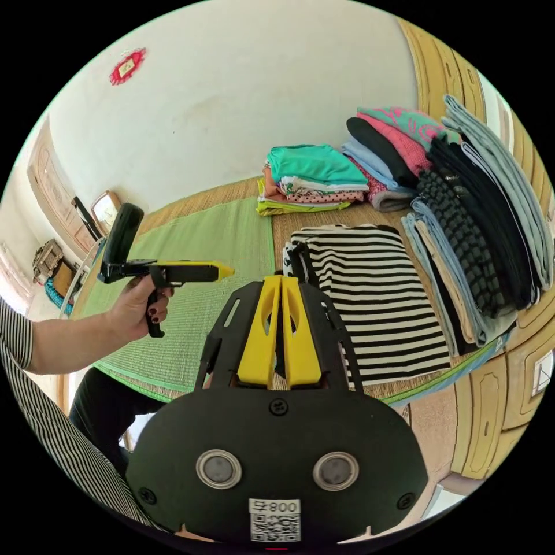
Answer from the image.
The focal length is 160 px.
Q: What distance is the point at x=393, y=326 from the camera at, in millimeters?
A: 247mm, roughly.
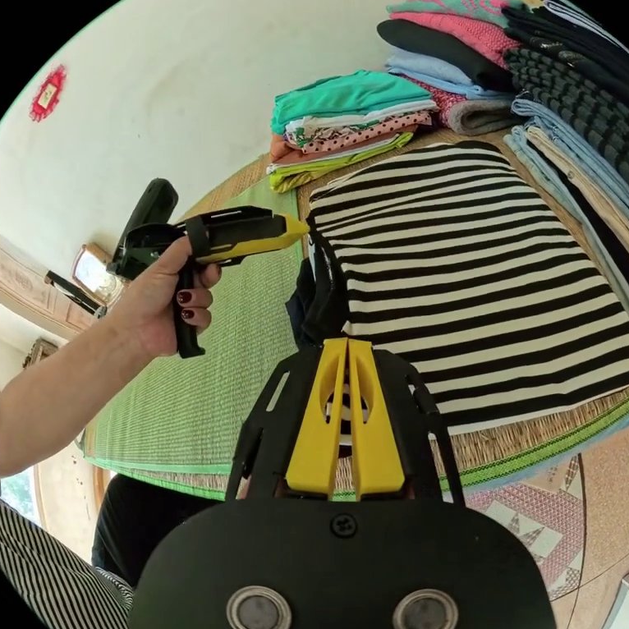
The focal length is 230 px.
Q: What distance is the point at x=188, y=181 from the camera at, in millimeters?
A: 815mm, roughly.
